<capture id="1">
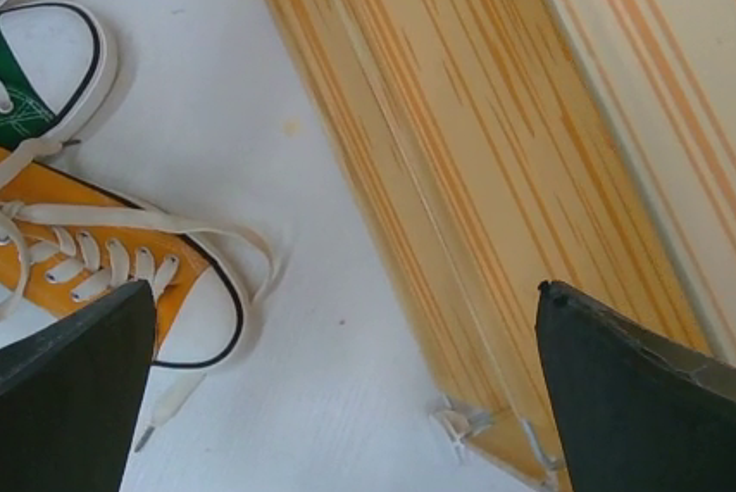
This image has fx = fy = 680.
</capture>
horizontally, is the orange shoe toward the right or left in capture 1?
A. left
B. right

A

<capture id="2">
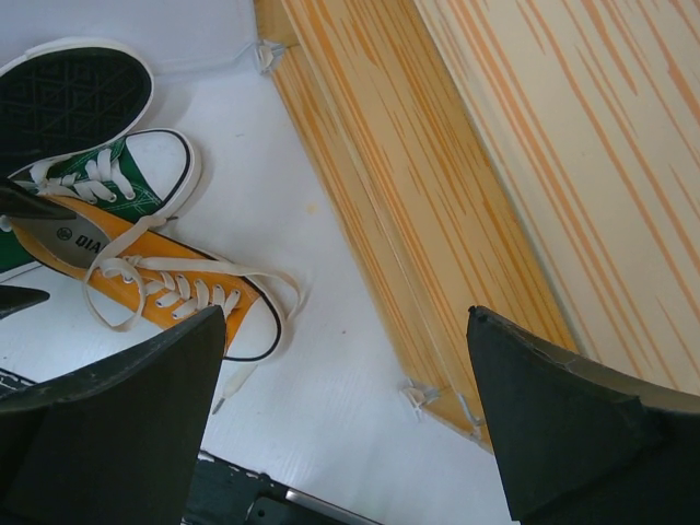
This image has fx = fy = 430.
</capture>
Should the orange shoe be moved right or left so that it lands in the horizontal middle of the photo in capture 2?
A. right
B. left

A

